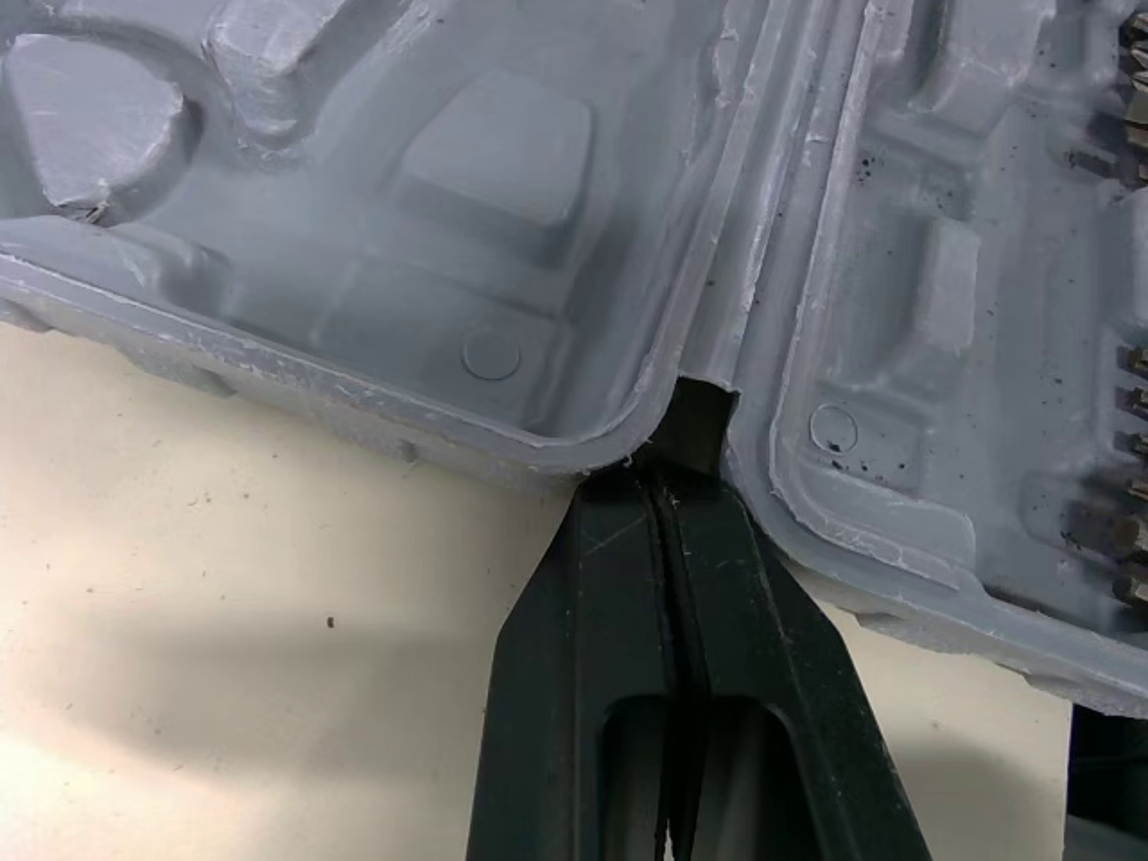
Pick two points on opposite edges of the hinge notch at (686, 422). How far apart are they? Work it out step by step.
True size ≈ 1.1 cm
Opposite edges: (676, 463), (697, 381)
Apparent size = √((697 - 676)² + (463 - 381)²) = 85 px
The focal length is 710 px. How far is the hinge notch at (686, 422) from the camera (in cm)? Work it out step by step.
Distance = focal length × true size / apparent size = 710 × 1.1 / 85 = 9.2 cm
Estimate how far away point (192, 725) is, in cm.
8.4
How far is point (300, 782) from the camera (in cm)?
8.3
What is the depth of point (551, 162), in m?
0.11
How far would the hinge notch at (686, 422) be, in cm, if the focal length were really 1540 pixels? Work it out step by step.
Distance = focal length × true size / apparent size = 1540 × 1.1 / 85 = 19.9 cm
